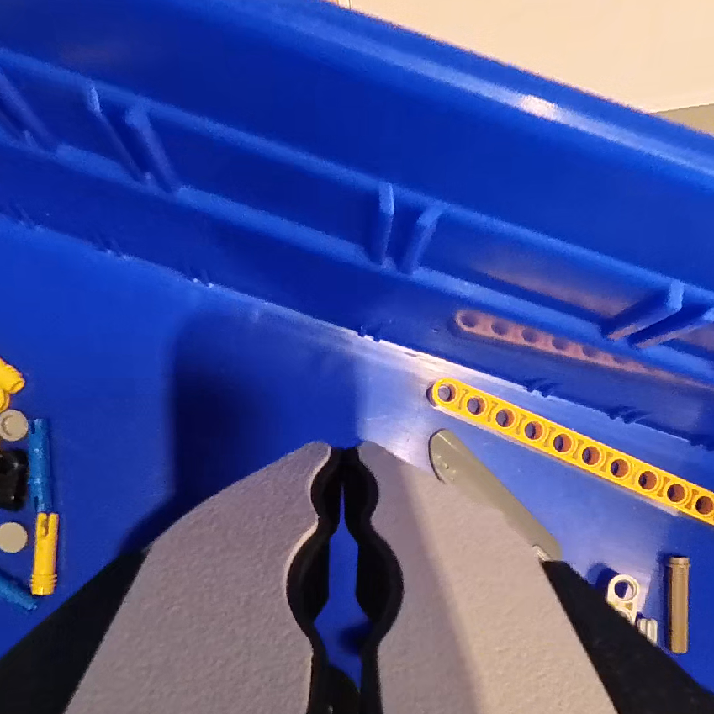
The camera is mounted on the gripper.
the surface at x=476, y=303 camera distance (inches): 5.4
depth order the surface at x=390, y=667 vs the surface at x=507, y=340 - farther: surface at x=507, y=340
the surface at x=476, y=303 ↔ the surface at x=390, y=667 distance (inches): 3.2
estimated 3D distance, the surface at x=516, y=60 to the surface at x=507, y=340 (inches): 3.4
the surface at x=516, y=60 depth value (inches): 7.8
